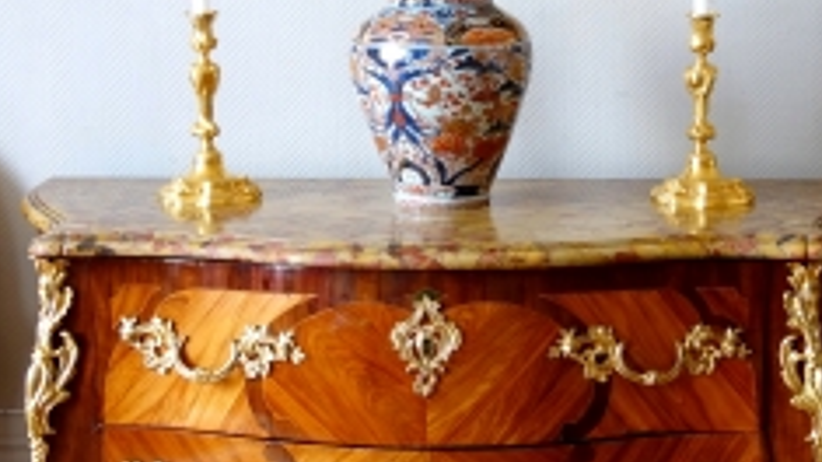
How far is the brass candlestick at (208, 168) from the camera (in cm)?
234.0
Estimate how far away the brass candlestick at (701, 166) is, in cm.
232.8
